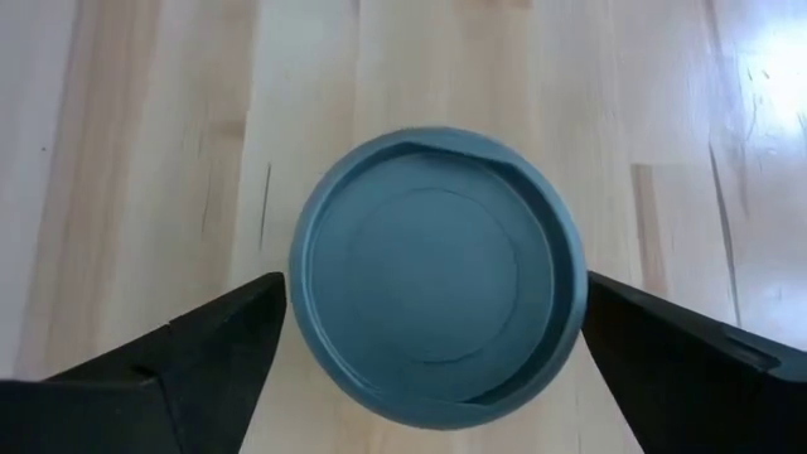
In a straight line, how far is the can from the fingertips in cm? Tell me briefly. The fingertips are 1.8 centimetres from the can.
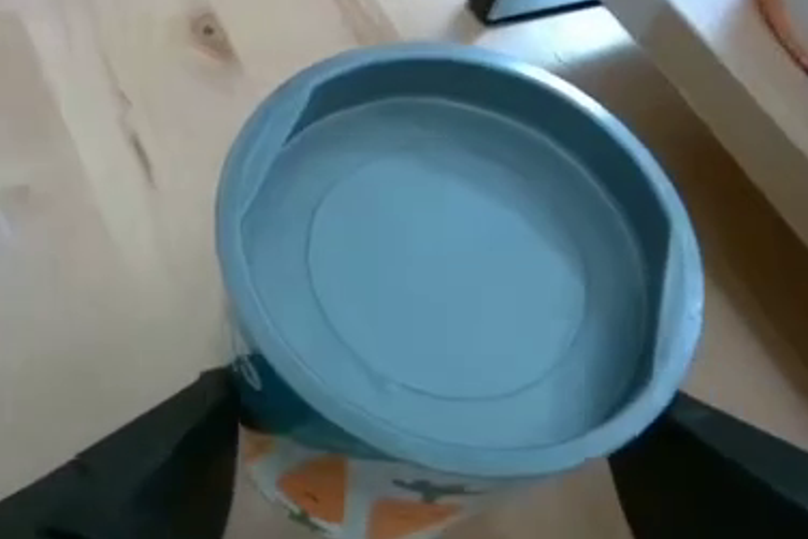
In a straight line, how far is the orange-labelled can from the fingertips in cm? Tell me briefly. The fingertips are 2.6 centimetres from the orange-labelled can.
